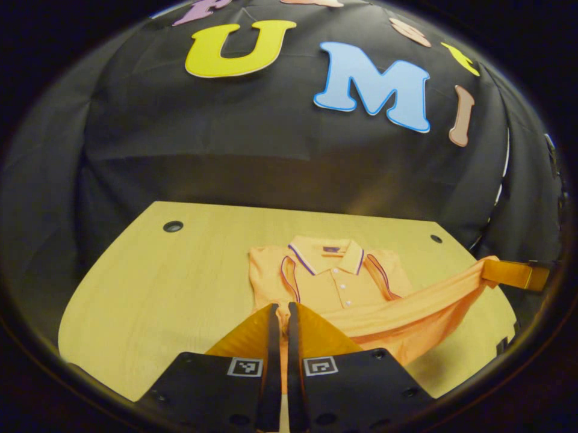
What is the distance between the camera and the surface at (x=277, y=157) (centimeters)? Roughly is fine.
54cm or so.
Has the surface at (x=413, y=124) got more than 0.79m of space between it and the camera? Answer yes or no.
No
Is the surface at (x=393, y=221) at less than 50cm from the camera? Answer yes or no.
No
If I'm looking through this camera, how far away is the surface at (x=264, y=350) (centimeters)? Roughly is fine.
Somewhere near 7cm.
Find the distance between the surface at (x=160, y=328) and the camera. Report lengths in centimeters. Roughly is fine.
It's roughly 20cm from the lens.
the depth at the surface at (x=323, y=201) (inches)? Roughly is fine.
Somewhere near 25in.
